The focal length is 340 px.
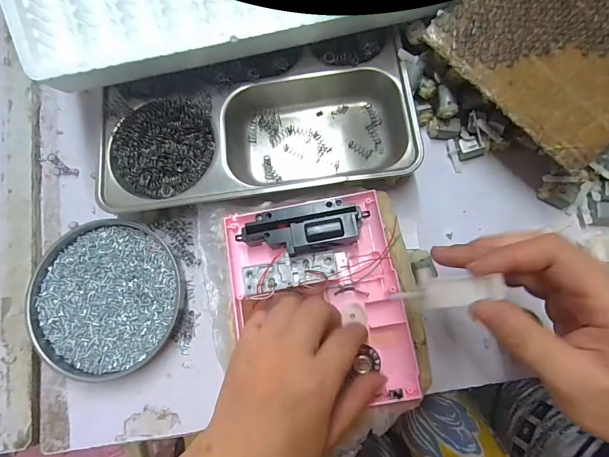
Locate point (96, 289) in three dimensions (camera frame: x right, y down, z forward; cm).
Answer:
(-19.3, 5.7, 31.3)

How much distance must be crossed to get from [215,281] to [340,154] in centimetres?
16.5

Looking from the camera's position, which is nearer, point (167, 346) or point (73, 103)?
point (167, 346)

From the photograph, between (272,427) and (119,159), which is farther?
(119,159)

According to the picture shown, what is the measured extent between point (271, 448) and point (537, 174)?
0.317 m

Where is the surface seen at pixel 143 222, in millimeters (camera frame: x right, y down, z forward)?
(-154, -6, 323)

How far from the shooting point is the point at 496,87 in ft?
0.877

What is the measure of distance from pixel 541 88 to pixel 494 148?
0.209 feet

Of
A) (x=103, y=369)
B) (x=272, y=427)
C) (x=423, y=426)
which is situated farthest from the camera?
(x=423, y=426)

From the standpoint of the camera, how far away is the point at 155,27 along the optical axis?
0.268 metres

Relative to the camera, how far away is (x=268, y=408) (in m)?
0.197

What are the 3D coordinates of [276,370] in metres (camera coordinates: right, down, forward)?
(-0.017, 0.087, 0.206)

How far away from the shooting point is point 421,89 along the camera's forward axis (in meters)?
0.308

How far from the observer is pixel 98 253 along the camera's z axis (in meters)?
0.316

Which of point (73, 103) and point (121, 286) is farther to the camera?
point (73, 103)

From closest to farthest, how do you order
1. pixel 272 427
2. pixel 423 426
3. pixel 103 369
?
1. pixel 272 427
2. pixel 103 369
3. pixel 423 426

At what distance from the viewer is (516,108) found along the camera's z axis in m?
0.265

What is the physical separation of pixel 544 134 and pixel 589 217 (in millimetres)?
97

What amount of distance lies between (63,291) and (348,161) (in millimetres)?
289

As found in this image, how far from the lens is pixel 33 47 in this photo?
0.259 metres

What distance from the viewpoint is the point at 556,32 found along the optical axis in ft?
0.865

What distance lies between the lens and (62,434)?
0.299 m

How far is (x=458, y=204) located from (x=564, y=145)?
9.0 centimetres
